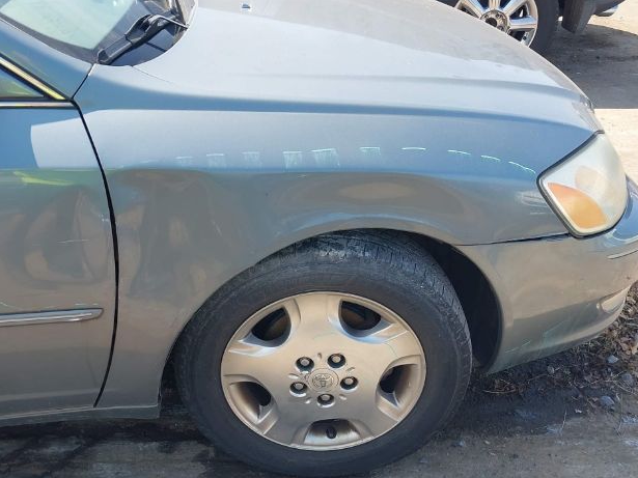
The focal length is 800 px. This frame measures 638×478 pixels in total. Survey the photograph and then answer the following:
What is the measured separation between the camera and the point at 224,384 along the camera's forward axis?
6.78 feet

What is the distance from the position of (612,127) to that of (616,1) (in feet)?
3.89

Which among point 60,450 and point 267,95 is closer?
point 267,95

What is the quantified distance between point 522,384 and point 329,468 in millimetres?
818

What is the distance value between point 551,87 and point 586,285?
591 millimetres

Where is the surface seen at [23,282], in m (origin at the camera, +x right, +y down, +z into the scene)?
(-0.67, 0.10, 1.78)

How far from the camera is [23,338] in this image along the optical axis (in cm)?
186

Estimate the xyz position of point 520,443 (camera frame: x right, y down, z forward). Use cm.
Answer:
(61, 62, 247)

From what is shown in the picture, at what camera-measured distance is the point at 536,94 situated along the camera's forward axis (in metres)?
2.23

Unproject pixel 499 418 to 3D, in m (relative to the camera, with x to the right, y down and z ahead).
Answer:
(0.57, 0.57, 2.57)

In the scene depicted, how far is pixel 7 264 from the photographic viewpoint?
175cm

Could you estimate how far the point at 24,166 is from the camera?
1677 mm

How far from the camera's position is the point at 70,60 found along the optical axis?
1.76 metres

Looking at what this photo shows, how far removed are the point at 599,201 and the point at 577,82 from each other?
3.37 m

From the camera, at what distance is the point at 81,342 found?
1898 mm

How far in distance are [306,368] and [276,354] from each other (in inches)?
3.7

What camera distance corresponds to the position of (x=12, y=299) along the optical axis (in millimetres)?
1792

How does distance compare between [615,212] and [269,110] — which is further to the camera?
[615,212]

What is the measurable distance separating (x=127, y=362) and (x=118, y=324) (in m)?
0.13

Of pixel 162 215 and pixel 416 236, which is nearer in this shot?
pixel 162 215

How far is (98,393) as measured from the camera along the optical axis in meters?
2.02
